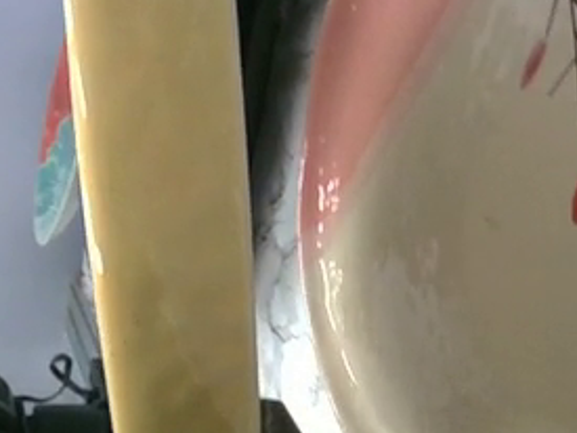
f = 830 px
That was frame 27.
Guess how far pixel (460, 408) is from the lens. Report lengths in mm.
222 millimeters
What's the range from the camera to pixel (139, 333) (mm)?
80 millimeters
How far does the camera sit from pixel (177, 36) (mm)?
76 millimeters
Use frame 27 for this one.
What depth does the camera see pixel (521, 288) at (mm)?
205 millimeters
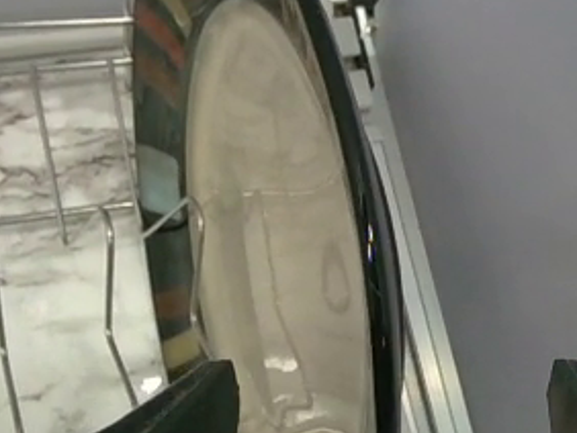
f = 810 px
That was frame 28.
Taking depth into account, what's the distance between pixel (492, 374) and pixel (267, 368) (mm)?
165 millimeters
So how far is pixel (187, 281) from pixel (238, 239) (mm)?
53 millimeters
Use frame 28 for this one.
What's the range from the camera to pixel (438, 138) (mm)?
397 millimeters
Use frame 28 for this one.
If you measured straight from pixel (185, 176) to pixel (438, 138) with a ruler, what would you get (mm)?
146 millimeters
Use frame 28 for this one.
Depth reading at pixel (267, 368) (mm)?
260 millimeters
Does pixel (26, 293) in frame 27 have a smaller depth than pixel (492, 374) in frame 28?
no
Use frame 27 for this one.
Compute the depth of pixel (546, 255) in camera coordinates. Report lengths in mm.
199 millimeters
